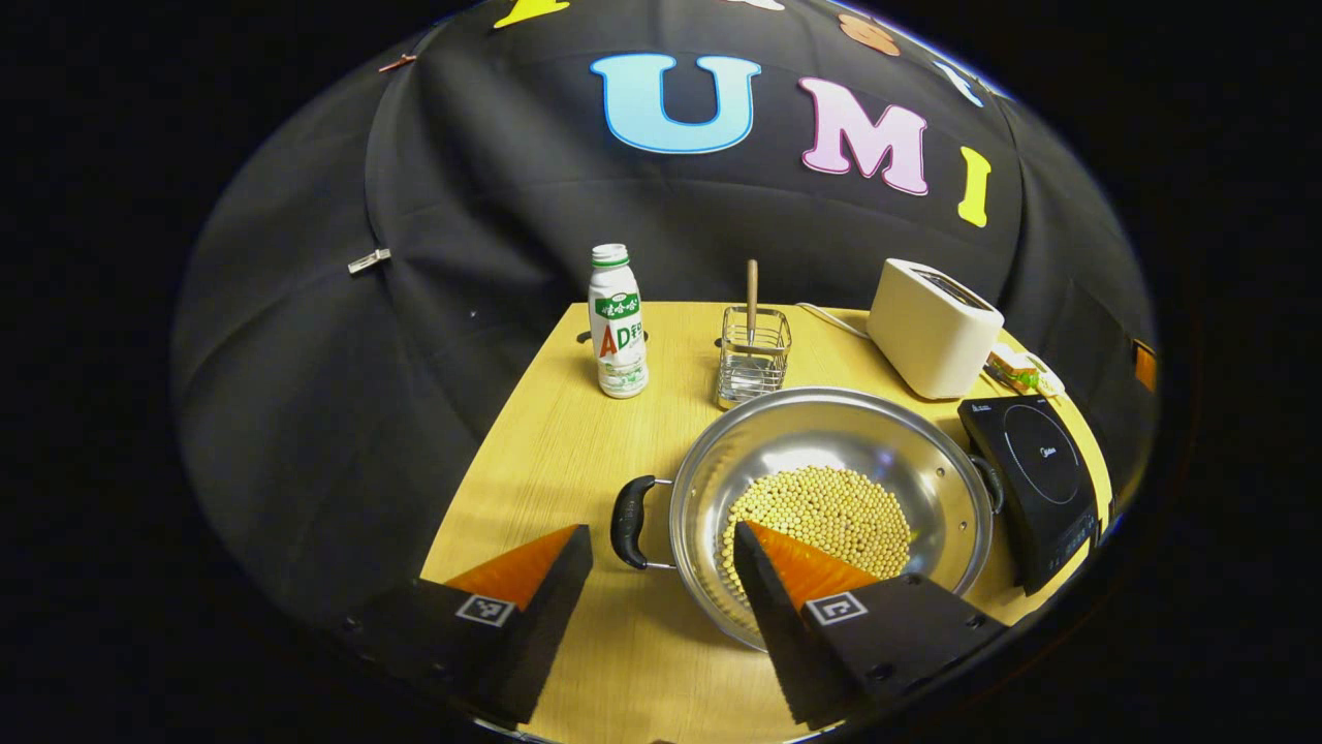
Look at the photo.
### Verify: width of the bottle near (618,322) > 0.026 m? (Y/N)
Y

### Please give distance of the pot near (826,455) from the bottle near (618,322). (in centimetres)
26.2 cm

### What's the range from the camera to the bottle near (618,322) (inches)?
13.2 in

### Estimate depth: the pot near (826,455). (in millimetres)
291 mm

